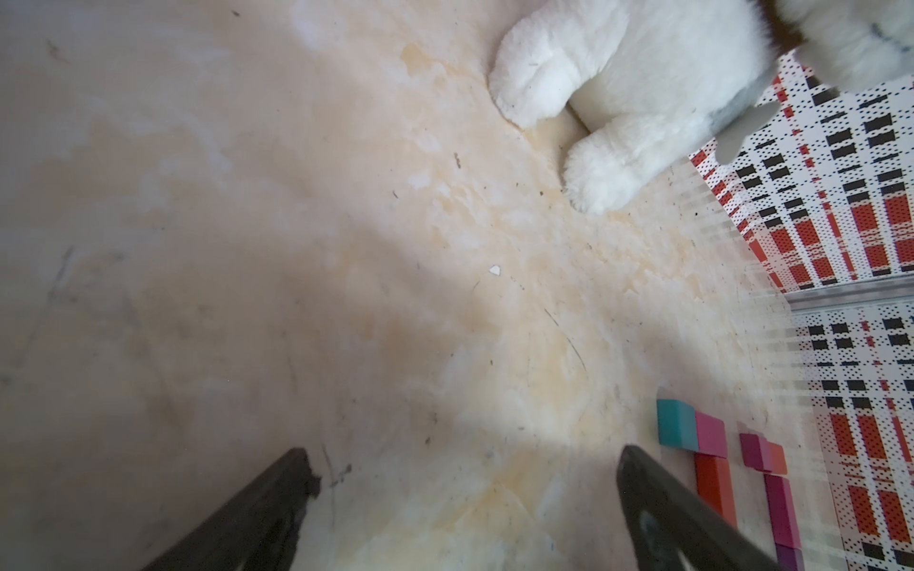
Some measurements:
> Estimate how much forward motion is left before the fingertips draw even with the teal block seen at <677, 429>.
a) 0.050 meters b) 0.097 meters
b) 0.097 meters
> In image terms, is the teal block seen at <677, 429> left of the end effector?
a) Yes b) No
b) No
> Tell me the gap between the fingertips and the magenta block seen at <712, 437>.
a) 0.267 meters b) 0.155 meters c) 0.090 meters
a) 0.267 meters
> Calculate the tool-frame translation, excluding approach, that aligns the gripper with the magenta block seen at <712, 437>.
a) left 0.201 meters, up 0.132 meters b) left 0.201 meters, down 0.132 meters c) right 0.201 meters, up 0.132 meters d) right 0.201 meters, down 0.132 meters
d) right 0.201 meters, down 0.132 meters
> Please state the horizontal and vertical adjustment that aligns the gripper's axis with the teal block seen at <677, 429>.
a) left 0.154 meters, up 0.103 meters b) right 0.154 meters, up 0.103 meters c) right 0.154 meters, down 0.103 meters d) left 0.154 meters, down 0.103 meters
c) right 0.154 meters, down 0.103 meters
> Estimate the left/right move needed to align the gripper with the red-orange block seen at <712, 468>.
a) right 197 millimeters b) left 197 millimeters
a) right 197 millimeters
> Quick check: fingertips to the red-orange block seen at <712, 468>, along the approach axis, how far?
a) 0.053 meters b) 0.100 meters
b) 0.100 meters
